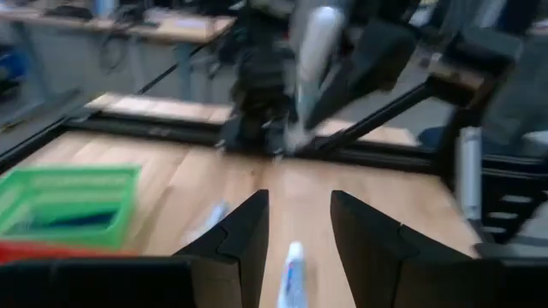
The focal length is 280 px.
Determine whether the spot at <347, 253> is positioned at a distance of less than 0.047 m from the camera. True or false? False
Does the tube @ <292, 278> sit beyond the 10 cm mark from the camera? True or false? True
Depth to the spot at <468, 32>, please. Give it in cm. 17.3 cm
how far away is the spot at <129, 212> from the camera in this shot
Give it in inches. 14.0 in
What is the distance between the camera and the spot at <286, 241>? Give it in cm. 36.4 cm
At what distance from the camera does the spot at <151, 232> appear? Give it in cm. 35.7 cm
